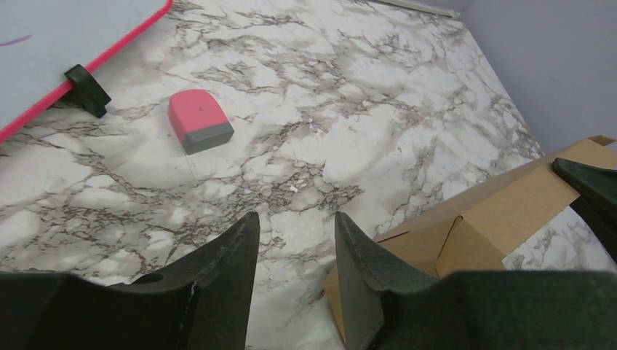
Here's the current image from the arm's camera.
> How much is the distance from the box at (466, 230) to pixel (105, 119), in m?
Approximately 0.276 meters.
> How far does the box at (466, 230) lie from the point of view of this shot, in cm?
About 17.2 centimeters.
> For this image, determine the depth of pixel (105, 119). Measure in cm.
Its depth is about 25.4 centimeters.
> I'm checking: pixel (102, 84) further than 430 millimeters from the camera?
Nope
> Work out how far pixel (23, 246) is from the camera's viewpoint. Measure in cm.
19.8 centimeters, roughly.
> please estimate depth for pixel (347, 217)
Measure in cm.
Depth: 13.6 centimeters.
